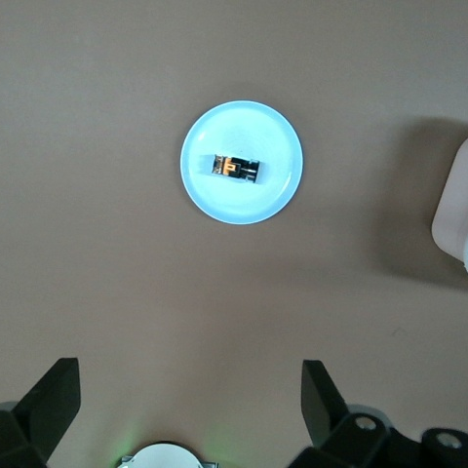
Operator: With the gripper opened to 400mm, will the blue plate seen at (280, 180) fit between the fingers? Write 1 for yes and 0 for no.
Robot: 1
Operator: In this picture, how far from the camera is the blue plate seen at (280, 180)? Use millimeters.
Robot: 590mm
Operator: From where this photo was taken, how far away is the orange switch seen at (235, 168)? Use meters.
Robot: 0.558m
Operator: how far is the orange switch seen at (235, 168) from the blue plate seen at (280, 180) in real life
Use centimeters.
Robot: 8.0cm
